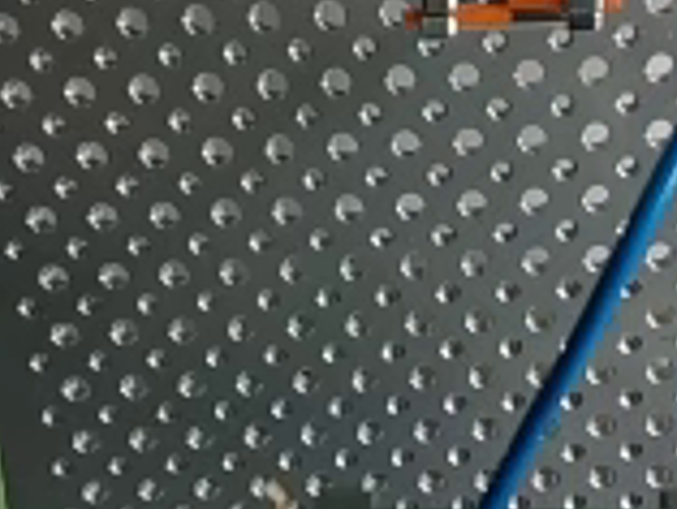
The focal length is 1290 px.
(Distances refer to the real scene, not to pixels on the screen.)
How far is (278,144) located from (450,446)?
0.387 feet

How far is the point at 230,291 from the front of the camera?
43.9 centimetres

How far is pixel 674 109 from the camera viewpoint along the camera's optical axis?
15.76 inches

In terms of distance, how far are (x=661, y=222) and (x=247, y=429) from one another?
15.9 centimetres

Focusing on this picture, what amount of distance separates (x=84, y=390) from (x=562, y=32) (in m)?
0.203

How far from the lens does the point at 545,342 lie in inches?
16.91

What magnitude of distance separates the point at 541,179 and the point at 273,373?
11.3 centimetres

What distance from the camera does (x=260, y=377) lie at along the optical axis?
0.447 metres

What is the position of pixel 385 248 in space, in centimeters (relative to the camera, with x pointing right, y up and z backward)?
(1.5, 0.2, -42.7)

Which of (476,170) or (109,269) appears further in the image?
(109,269)

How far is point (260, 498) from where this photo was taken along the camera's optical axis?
46.2 cm

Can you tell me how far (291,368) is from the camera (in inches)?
17.52

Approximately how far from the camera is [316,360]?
17.43 inches

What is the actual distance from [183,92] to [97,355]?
97 millimetres

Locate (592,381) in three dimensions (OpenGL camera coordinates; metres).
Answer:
(0.086, -0.043, -0.432)

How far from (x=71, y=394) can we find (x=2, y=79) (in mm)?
107

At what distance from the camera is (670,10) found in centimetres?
39.2

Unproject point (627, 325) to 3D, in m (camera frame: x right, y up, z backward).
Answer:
(0.096, -0.023, -0.424)

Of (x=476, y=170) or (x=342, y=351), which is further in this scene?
(x=342, y=351)

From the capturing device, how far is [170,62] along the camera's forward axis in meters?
0.420
